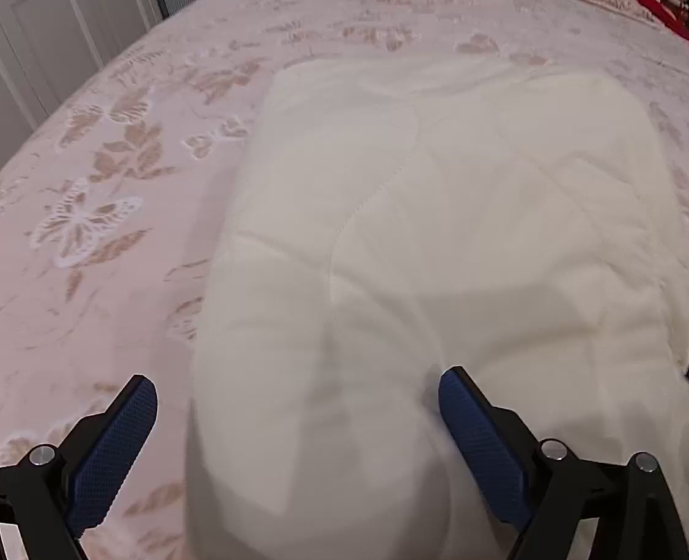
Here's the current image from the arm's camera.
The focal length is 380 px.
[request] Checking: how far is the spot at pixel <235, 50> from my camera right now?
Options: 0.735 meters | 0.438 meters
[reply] 0.438 meters
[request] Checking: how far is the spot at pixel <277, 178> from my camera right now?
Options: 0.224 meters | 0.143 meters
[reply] 0.143 meters
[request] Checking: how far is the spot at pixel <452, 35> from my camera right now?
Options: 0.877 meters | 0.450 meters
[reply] 0.450 meters
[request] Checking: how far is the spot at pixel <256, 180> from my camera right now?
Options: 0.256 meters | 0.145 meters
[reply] 0.145 meters
